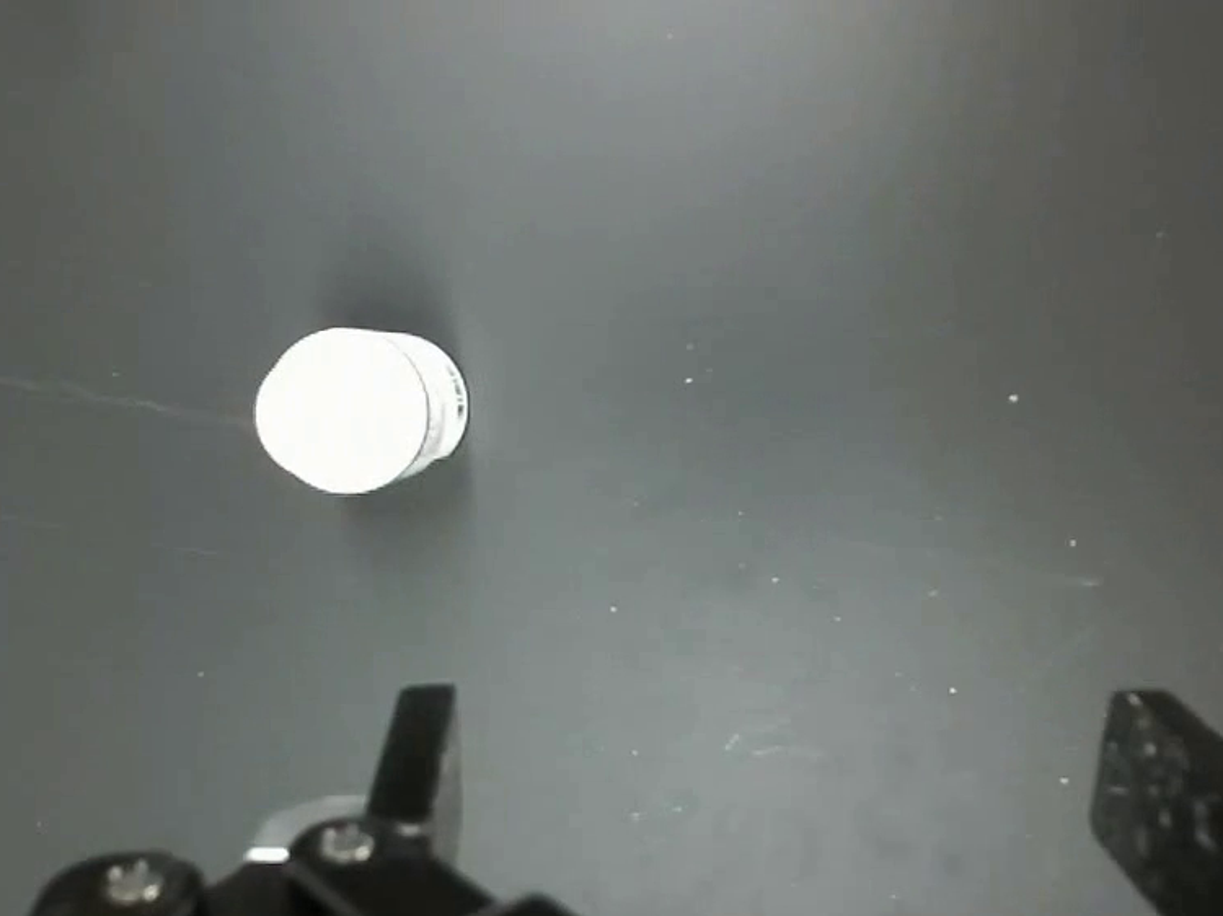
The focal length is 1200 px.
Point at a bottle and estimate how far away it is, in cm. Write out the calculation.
Location: (346, 409)
Opposite edges: (362, 328), (362, 494)
Size in pixels = 494 - 328 = 166 px
Actual size ~ 5.8 cm
Depth = focal length * actual size / size in pixels = 1200 * 5.8 / 166 = 41.9 cm
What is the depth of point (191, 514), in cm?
51.2
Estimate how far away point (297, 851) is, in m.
0.11
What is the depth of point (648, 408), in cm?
47.6
